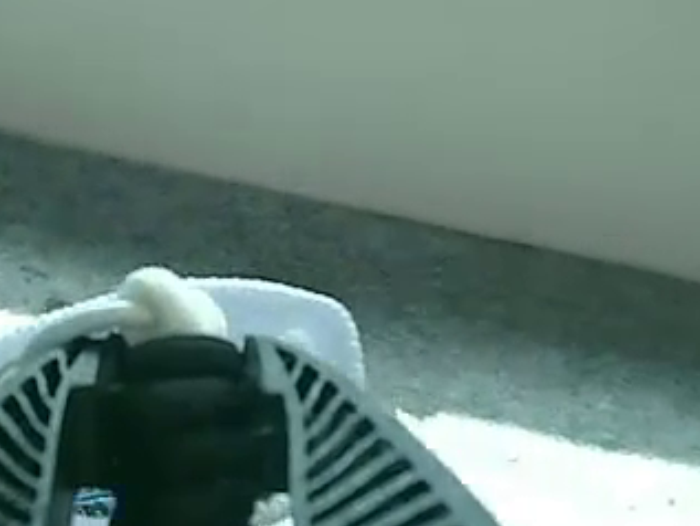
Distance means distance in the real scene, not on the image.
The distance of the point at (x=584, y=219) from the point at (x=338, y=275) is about 13.6 cm.
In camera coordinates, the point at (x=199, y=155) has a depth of 52.6 cm.
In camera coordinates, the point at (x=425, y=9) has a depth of 47.1 cm.
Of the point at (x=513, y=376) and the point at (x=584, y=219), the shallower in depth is the point at (x=513, y=376).
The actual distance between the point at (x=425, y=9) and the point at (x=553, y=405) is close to 18.8 cm.
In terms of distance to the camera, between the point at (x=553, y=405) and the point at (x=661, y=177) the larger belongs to the point at (x=661, y=177).
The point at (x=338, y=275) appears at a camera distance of 48.0 cm.
